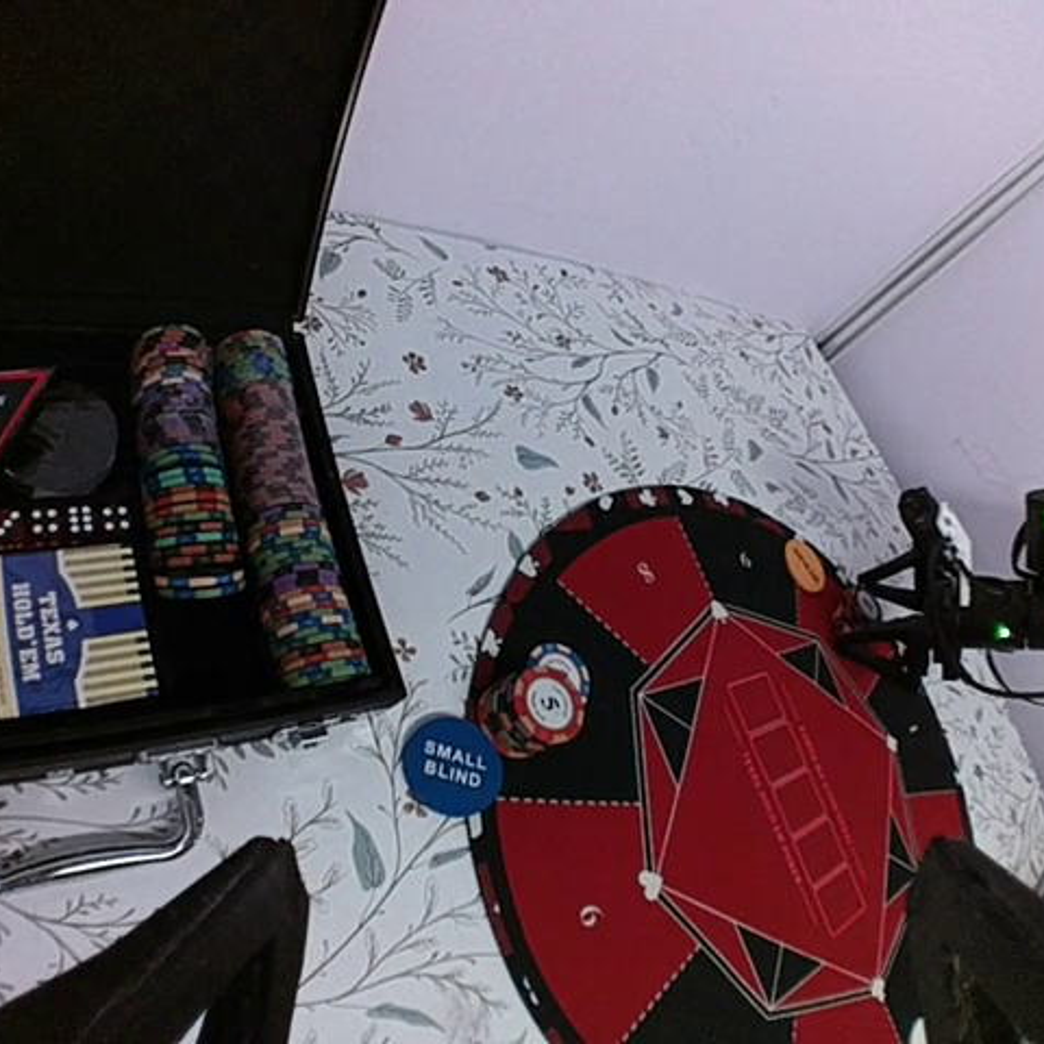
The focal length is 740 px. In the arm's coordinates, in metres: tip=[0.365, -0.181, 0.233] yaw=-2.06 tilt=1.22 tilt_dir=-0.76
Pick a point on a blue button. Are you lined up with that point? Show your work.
Blue button: at (453, 771)
Spot straight below the gripper: (262, 944)
Gap right in the picture ≈ 0.074 m
Gap up in the picture ≈ 0.096 m
Picture right, in the arm's axes = (cos(yaw), sin(yaw)) = (cos(-2.06), sin(-2.06)) = (-0.470, -0.883)
Picture up, in the arm's axes = (-sin(yaw), cos(yaw)) = (0.883, -0.470)
Move = gap right · picture right + gap up · picture up = 0.074 · (-0.470, -0.883) + 0.096 · (0.883, -0.470) = (0.050, -0.110) m
Goal = tip + move = (0.365, -0.181) + (0.050, -0.110) = (0.415, -0.291) m
Distance to move = √(0.050² + (-0.110)²) = 0.121 m
Lined up (within 0.02 m)? 0.121 ≥ 0.02, so no
